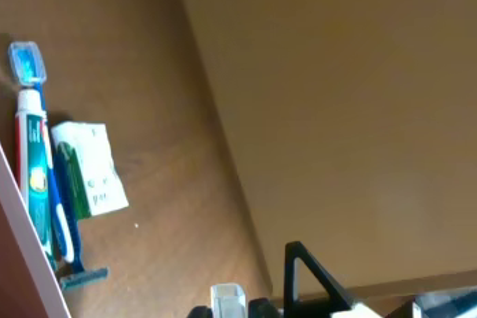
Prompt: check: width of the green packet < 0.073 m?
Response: yes

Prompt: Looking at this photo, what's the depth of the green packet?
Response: ~0.394 m

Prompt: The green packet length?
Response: ~0.085 m

